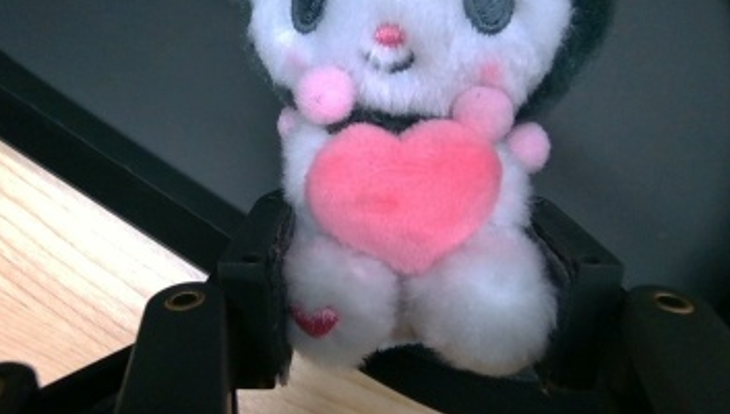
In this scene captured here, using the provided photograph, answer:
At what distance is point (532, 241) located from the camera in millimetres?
82

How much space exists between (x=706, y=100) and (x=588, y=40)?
0.089 metres

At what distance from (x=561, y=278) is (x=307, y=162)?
4.7cm

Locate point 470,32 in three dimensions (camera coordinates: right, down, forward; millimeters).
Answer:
(14, -23, 60)

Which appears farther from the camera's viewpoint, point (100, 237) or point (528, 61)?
point (100, 237)

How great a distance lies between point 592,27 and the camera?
64 millimetres

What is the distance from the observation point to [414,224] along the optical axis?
6.3cm

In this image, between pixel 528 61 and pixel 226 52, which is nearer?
pixel 528 61

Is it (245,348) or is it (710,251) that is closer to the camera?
(245,348)

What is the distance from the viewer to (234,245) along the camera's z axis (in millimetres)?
78

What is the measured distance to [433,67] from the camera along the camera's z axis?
0.205ft

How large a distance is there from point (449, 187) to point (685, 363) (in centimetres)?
3.7

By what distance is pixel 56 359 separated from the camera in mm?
130

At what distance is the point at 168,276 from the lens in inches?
5.09

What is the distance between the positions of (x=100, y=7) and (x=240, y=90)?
0.150ft

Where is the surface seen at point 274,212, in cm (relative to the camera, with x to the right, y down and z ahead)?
(-1.8, 0.1, 9.0)

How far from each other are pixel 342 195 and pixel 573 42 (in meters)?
0.039

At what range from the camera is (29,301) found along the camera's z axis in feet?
0.424

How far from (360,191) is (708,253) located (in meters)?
0.119

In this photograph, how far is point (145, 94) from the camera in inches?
4.95

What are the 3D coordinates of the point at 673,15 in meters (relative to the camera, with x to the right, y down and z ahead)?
(0.086, -0.053, 0.125)
